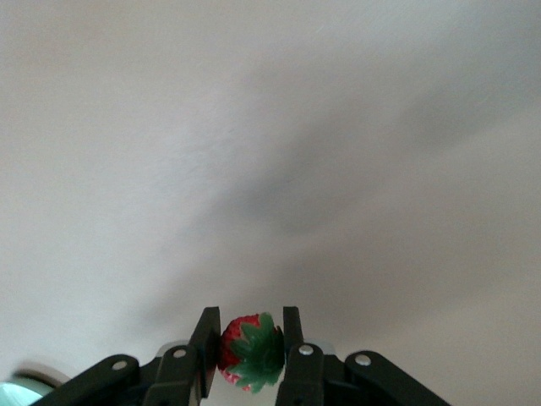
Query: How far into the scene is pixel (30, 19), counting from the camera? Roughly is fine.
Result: Along the camera's viewing axis, pixel (30, 19) is 0.28 m out.
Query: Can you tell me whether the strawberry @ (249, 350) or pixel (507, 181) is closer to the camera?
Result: Checking the strawberry @ (249, 350) against pixel (507, 181), the one with less depth is the strawberry @ (249, 350).
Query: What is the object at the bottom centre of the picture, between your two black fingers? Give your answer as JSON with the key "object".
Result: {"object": "strawberry"}
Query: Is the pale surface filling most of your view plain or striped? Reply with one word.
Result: Plain
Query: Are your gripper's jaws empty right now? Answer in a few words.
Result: No, they're holding something.
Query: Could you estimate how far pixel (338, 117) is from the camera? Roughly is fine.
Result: The distance between the lens and pixel (338, 117) is 0.26 m.
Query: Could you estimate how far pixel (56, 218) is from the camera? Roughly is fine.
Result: The camera sees pixel (56, 218) at a depth of 0.38 m.
